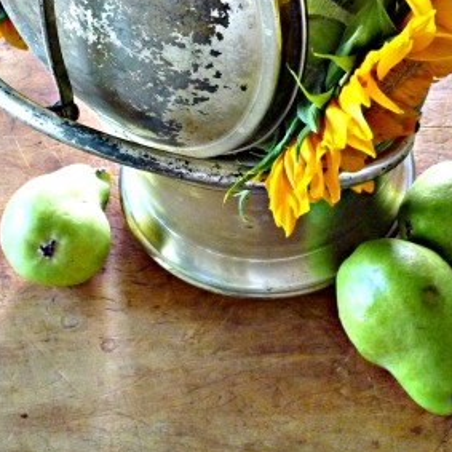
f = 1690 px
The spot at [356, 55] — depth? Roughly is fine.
From the viewpoint of this photo, the spot at [356, 55] is 0.74 m away.
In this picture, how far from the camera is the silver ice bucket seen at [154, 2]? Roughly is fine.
The camera sees the silver ice bucket seen at [154, 2] at a depth of 0.72 m.
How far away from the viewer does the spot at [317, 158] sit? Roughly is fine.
From the lens, the spot at [317, 158] is about 0.73 m away.
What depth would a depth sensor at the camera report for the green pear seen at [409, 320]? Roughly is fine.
From where the picture was taken, the green pear seen at [409, 320] is about 0.81 m away.
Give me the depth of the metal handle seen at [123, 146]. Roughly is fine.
From where the picture was taken, the metal handle seen at [123, 146] is about 0.77 m away.
